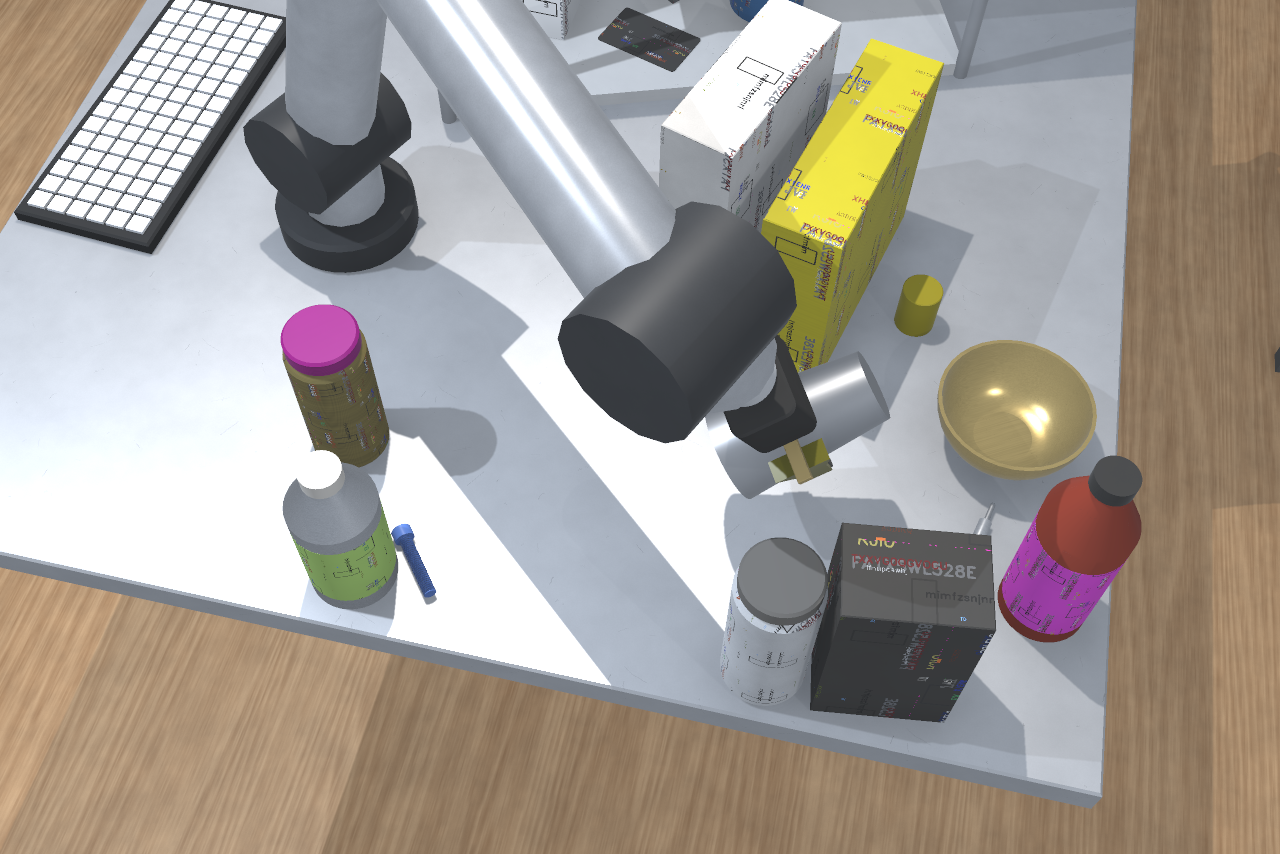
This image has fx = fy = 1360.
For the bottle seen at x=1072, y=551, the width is 6.4 cm.
